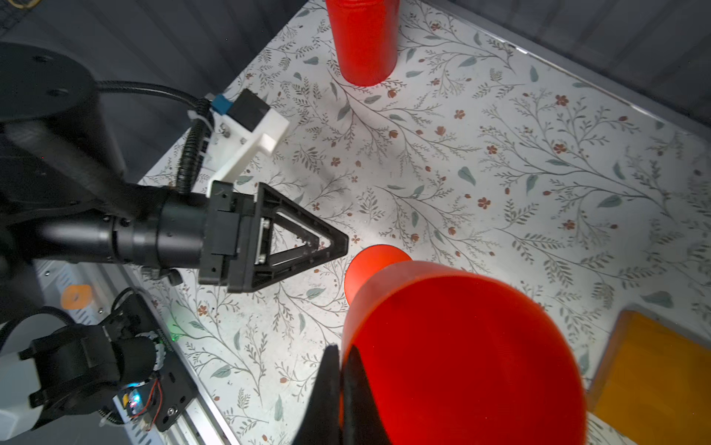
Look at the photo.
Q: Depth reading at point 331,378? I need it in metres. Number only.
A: 0.075
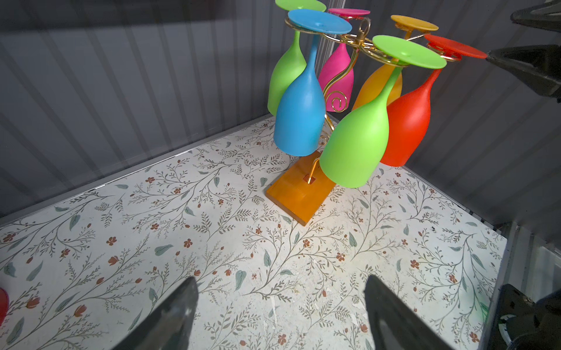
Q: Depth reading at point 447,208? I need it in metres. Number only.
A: 0.531
